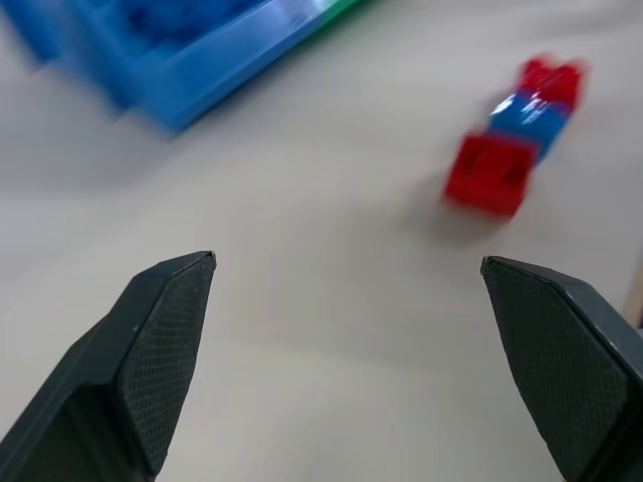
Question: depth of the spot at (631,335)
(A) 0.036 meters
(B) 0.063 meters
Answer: B

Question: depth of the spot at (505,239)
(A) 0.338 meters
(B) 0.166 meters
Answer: B

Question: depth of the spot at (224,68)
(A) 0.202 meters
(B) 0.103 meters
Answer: A

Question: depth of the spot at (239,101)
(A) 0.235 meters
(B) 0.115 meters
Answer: A

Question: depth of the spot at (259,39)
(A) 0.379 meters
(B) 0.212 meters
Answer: B

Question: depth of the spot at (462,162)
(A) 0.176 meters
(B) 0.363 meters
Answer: A

